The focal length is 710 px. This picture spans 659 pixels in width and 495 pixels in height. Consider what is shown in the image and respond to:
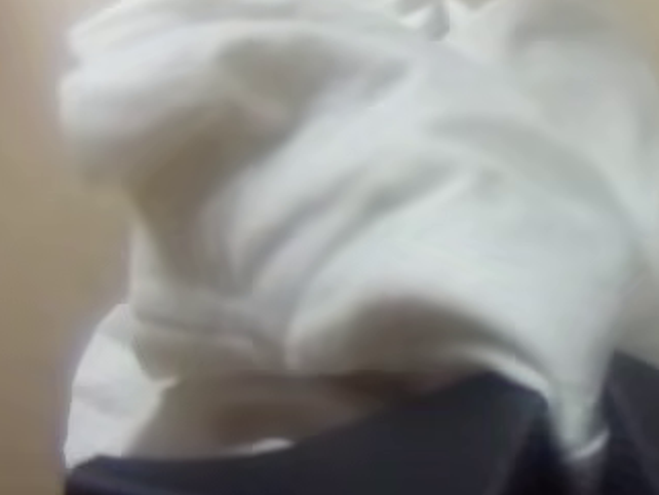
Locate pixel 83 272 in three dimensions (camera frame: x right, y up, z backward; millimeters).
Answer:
(-97, -11, -263)

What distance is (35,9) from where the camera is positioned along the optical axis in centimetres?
29.9

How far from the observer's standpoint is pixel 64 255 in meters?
0.263

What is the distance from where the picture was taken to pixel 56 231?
0.266 metres

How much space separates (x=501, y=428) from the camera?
0.224 feet

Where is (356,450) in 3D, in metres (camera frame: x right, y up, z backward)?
(0.002, -0.018, -0.061)

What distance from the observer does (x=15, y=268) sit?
25.4 centimetres

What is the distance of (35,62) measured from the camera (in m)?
0.290

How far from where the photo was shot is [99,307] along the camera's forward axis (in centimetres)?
25.9

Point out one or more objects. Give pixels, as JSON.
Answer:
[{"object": "white cloth", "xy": [399, 167]}]

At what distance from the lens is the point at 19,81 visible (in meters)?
0.284
